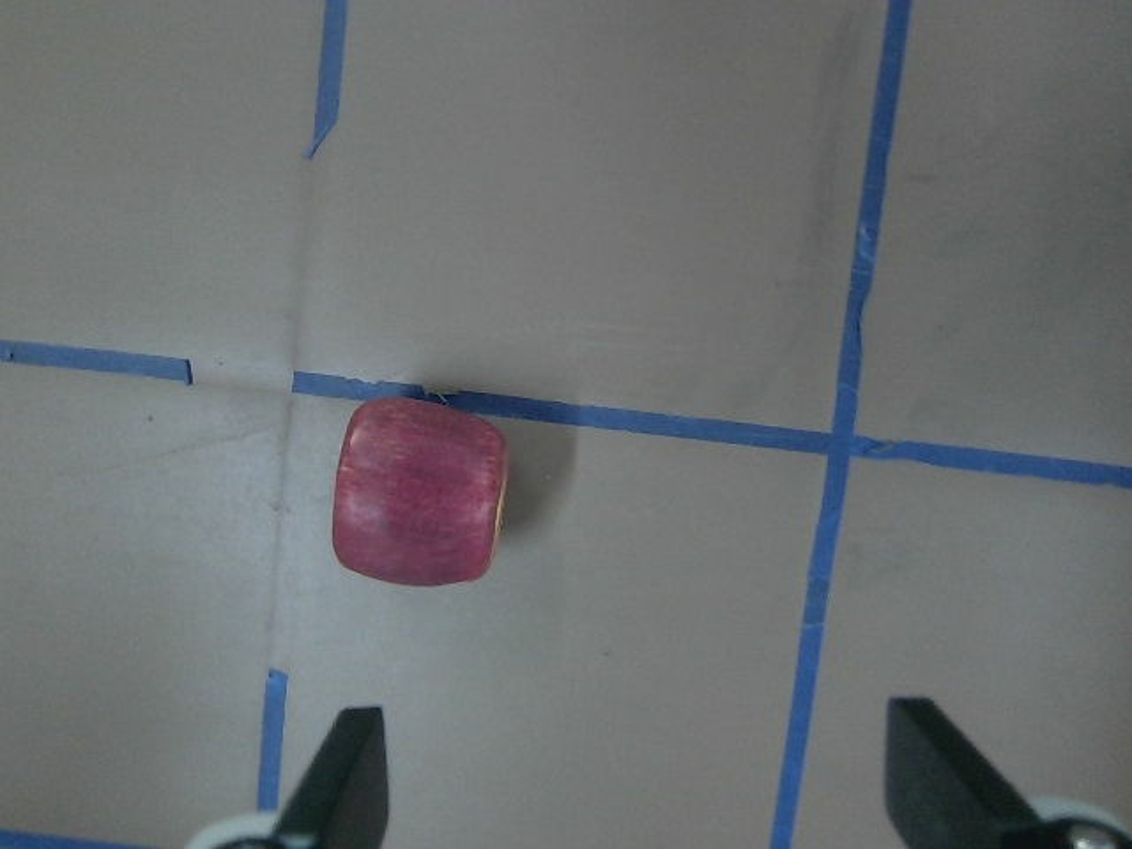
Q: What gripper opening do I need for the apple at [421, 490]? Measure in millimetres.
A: about 65 millimetres
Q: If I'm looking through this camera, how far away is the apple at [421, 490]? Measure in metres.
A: about 0.313 metres
